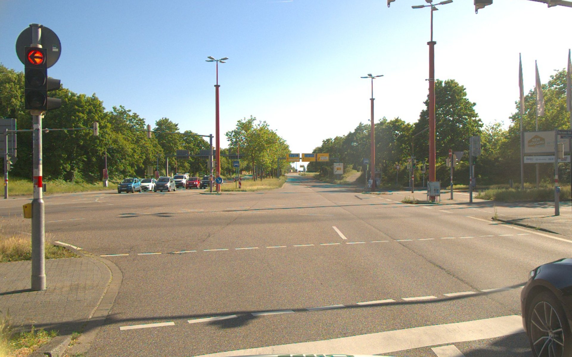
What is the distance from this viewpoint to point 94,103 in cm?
6570

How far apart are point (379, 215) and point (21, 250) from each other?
538 inches

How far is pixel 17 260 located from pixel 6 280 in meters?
2.13

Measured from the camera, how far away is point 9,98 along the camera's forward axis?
246 feet

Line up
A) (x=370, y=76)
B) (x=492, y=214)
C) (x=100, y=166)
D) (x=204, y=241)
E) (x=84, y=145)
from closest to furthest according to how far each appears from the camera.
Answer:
(x=204, y=241) < (x=492, y=214) < (x=370, y=76) < (x=84, y=145) < (x=100, y=166)

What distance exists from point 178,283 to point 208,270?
1059mm

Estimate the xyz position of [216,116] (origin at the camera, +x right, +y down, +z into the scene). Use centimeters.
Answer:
(-735, -559, 4785)

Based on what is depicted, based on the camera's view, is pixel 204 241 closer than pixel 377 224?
Yes

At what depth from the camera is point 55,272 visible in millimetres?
7933

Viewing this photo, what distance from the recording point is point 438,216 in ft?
62.9

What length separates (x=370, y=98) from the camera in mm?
54996

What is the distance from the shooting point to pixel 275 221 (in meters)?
17.1

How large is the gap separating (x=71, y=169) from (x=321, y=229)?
6090 cm

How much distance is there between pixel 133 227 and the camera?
48.4 ft

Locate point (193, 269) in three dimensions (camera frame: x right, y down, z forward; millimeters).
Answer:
(-1666, 1532, 8260)

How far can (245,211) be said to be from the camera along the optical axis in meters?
21.2

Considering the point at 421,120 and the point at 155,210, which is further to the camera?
the point at 421,120

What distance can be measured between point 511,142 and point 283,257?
194 ft

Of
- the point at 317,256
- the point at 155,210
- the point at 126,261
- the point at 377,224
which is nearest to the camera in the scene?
the point at 126,261

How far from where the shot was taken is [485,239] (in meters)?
12.4

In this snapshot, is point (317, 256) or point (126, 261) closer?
point (126, 261)

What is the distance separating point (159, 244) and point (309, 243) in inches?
139

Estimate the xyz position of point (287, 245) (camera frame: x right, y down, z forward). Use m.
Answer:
(-0.08, 1.55, 11.21)
